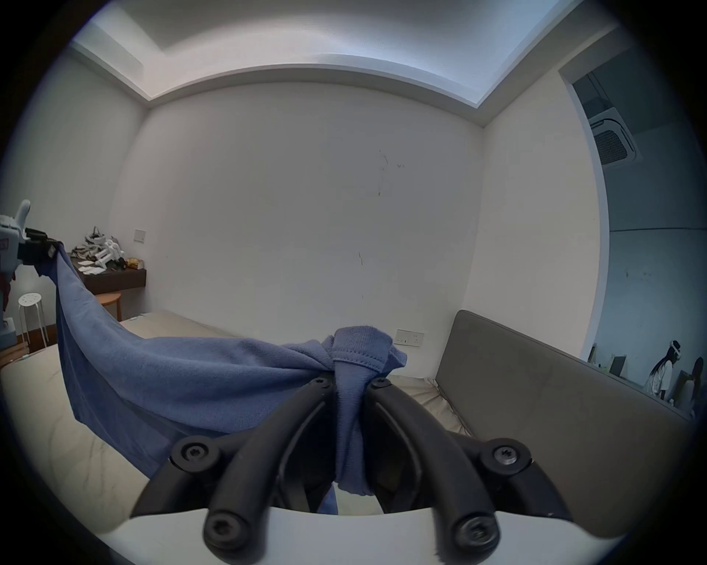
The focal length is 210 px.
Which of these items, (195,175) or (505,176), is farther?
(195,175)

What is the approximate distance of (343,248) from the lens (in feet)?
3.776

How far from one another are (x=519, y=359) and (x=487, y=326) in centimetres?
26.7

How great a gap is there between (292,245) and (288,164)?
1.648ft

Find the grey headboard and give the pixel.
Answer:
(534,387)

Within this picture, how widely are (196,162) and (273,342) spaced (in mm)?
1388

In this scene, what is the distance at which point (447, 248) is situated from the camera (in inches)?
46.21

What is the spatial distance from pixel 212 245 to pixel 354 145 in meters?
1.080

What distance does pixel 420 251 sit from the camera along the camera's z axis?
46.03 inches

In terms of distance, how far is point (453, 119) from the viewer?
1093 mm

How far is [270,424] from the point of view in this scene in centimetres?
5.9

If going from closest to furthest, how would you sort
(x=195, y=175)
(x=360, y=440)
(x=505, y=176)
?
(x=360, y=440) < (x=505, y=176) < (x=195, y=175)

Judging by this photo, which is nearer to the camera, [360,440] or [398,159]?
[360,440]

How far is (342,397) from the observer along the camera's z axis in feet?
0.296

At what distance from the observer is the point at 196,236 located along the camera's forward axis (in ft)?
3.619

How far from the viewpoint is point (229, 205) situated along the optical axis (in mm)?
1097

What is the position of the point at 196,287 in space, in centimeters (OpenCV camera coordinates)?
(-104.3, 3.3, 113.5)

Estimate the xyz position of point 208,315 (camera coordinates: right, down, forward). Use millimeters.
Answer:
(-952, 213, 1155)
